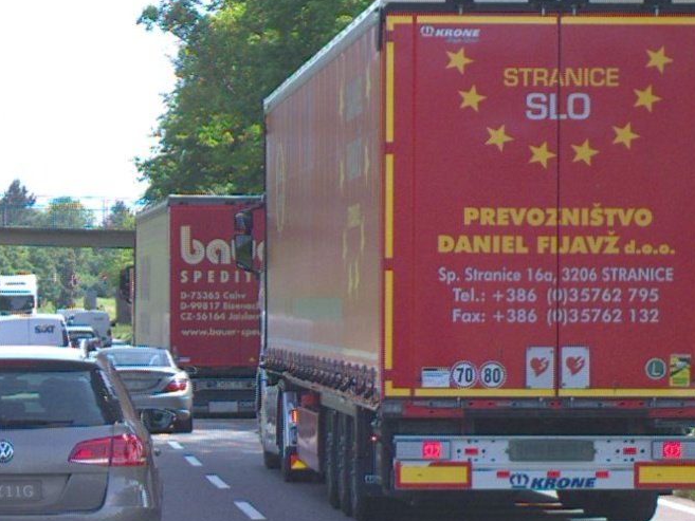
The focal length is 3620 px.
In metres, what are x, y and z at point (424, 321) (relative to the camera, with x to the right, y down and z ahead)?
(0.54, 0.43, 25.83)

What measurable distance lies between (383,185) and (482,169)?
3571mm

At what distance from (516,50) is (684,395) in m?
2.71

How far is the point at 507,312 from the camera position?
2582cm

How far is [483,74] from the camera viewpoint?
2581cm

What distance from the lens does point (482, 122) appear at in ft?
84.7

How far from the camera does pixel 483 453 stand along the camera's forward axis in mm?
25816

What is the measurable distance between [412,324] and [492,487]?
4.28ft

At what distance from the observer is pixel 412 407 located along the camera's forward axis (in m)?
26.2

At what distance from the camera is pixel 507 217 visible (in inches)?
1016

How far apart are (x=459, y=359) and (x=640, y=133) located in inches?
80.6

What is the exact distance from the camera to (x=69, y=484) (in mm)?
19044

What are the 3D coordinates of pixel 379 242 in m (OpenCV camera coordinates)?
(0.25, -0.14, 29.10)

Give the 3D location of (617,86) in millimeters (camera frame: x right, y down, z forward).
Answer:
(1902, -1225, 25879)

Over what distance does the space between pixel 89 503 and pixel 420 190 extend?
6.88 metres

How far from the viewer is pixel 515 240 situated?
84.7ft

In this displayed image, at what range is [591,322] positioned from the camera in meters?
25.9

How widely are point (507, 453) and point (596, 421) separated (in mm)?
3747
